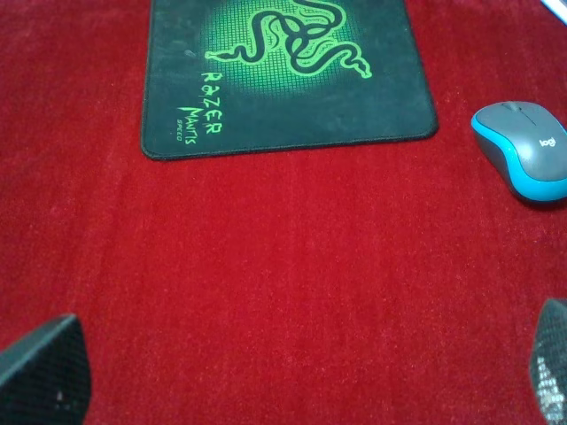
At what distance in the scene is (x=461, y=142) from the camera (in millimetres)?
432

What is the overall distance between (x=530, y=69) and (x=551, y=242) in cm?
17.2

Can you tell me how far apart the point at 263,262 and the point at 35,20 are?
1.162 ft

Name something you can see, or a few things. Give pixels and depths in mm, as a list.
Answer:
- mouse (527, 150): 382 mm

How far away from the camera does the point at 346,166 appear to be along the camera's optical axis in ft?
1.397

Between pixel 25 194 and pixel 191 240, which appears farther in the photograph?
pixel 25 194

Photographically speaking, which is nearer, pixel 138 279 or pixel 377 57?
pixel 138 279

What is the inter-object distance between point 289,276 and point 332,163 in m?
0.104

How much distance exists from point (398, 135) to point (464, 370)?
191 millimetres

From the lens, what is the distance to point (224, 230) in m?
0.399

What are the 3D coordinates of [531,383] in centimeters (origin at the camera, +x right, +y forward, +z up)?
(4.4, 9.8, -3.1)

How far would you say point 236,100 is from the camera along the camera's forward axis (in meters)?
0.464

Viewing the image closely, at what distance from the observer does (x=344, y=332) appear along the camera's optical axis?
35.4 centimetres

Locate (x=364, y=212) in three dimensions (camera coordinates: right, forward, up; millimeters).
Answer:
(57, 402, 3)

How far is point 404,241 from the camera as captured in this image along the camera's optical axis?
388 mm

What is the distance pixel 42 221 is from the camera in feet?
1.346

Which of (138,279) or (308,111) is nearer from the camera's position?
(138,279)

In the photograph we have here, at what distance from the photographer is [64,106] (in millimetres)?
472
